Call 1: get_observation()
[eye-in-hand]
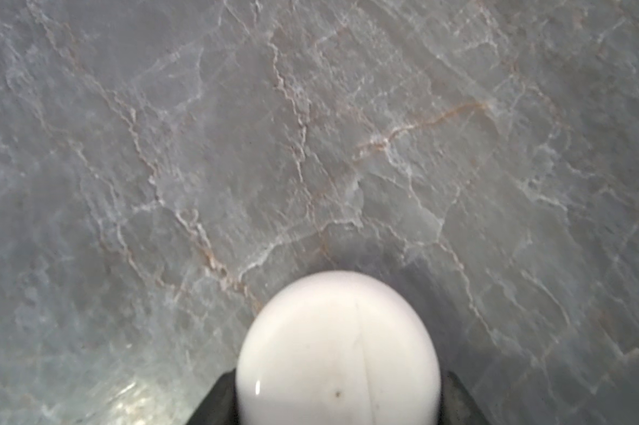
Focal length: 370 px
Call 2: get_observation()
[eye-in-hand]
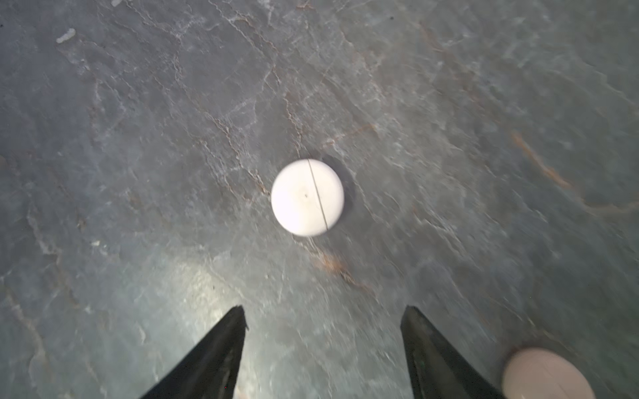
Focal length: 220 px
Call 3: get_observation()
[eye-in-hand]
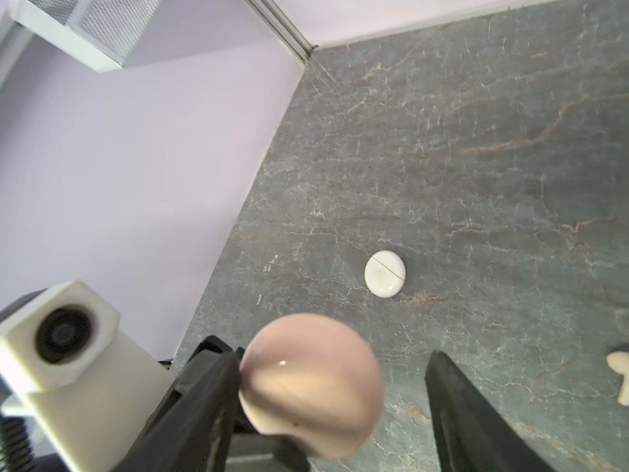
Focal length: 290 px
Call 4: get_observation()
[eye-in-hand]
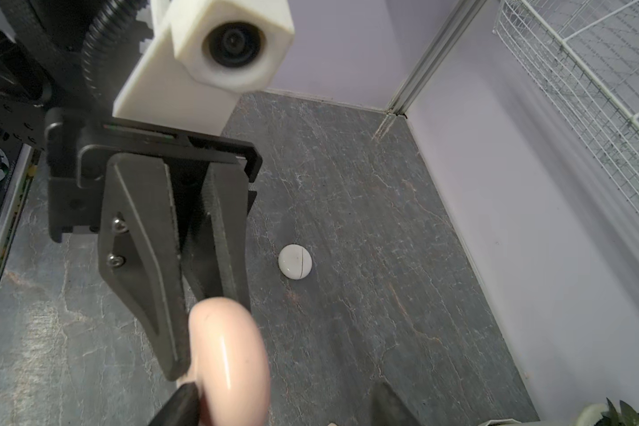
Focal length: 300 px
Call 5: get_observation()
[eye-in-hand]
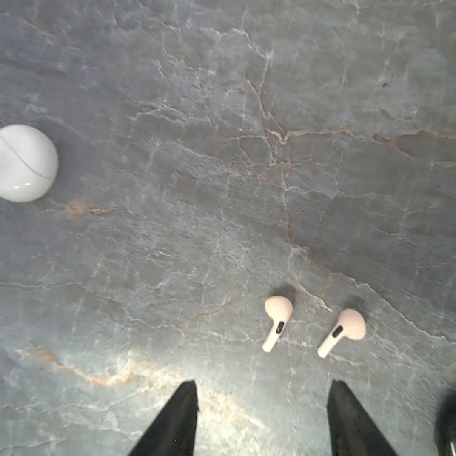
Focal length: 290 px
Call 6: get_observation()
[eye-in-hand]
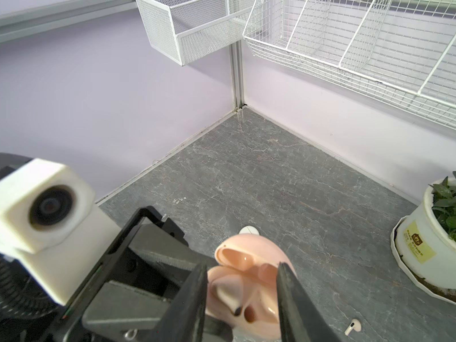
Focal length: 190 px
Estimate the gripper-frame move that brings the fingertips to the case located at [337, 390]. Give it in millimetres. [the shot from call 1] right 2 millimeters, up 11 millimeters and back 7 millimeters
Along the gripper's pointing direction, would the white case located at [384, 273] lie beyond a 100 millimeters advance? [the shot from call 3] yes
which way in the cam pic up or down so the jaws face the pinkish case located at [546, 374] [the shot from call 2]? down
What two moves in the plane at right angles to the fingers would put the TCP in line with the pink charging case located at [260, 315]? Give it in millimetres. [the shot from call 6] right 11 millimeters and down 20 millimeters
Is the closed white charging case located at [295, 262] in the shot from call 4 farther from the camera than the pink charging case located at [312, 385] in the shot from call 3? yes
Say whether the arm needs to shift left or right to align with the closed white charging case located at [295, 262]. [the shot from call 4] right
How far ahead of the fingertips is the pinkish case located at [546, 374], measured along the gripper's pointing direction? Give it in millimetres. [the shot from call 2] 14 millimeters
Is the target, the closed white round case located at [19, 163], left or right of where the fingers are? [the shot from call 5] left
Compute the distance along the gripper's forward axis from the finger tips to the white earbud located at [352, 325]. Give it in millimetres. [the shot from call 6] 123 millimeters
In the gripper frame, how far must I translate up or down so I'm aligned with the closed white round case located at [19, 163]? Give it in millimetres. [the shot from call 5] up 42 millimeters
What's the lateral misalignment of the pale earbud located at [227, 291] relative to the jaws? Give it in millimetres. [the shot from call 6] left 6 millimeters
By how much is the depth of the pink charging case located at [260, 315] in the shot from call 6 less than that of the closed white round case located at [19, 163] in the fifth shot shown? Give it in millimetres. 93 millimeters
